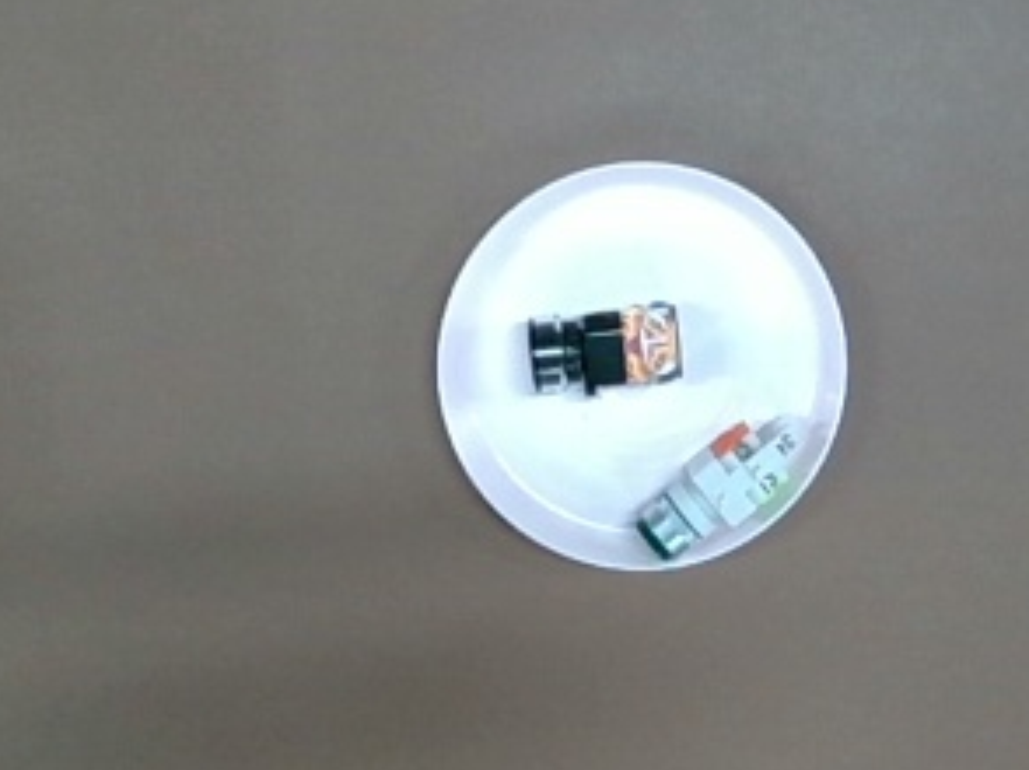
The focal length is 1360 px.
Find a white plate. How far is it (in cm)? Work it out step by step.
Location: (565, 467)
Edges: (439, 365), (845, 365)
Size in pixels = 845 − 439 = 406 px
Physical size ≈ 18.5 cm
Depth = focal length × physical size / size in pixels = 1360 × 18.5 / 406 = 62.0 cm
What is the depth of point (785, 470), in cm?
59.7
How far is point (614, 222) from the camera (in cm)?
61.7
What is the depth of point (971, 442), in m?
0.631
